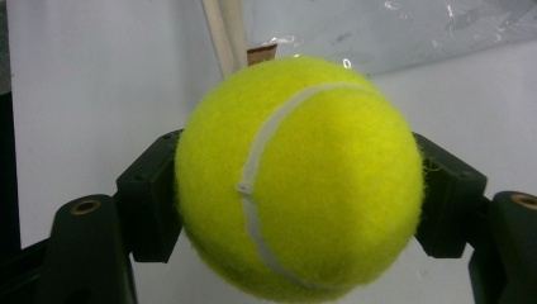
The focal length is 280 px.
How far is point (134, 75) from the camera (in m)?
0.20
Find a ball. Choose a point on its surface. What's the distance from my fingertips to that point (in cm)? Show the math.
Where the fingertips would meet: pixel (289, 167), depth ≈ 11.2 cm
Ball: pixel (299, 174), depth ≈ 6.1 cm
Forward = object depth − fingertip depth = 6.1 − 11.2 = -5.1 cm
Right of the fingertips ≈ -0.2 cm
Down from the fingertips ≈ -0.2 cm
Distance = √(forward² + right² + down²) = √((-5.1)² + (-0.2)² + (-0.2)²) = 5.1 cm
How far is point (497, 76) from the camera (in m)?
0.19
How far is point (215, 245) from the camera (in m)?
0.07
